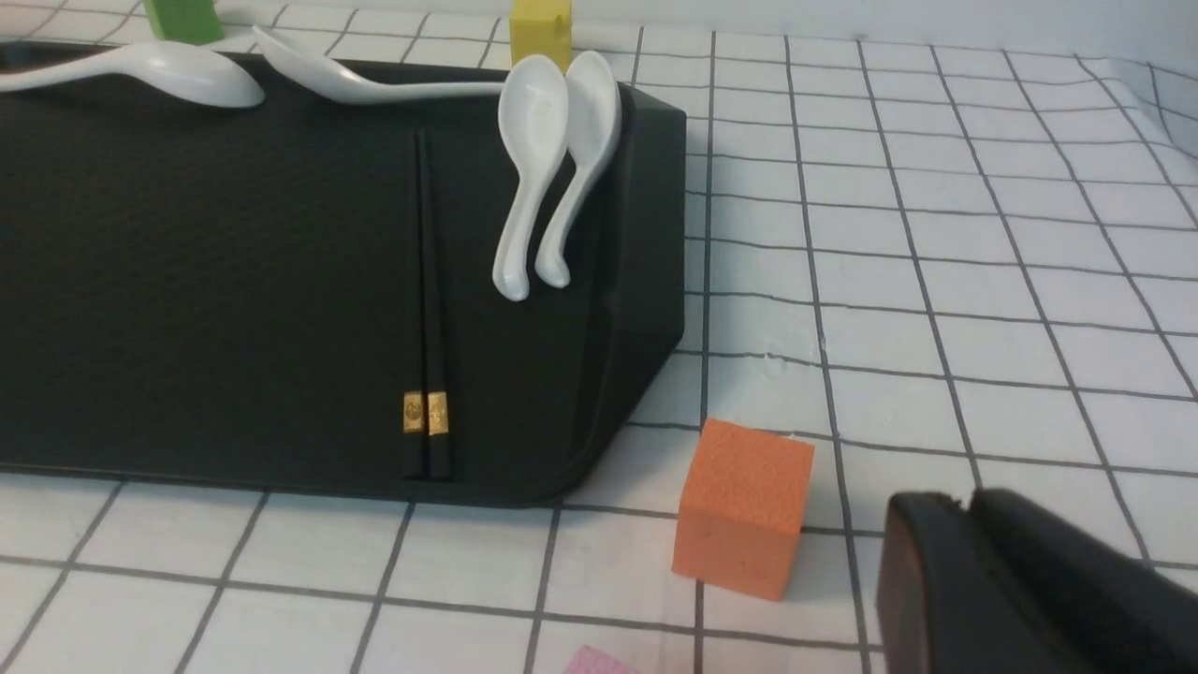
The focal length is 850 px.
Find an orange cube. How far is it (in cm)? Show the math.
Pixel: (745, 505)
Edge pixels: (723, 588), (760, 430)
Apparent size = √((760 − 723)² + (588 − 430)²) = 162 px
Real size ≈ 4.8 cm
Depth = focal length × real size ÷ apparent size = 850 × 4.8 ÷ 162 = 25.2 cm
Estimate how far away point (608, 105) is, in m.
0.41
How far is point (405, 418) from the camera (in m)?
0.30
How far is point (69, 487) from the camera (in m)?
0.29
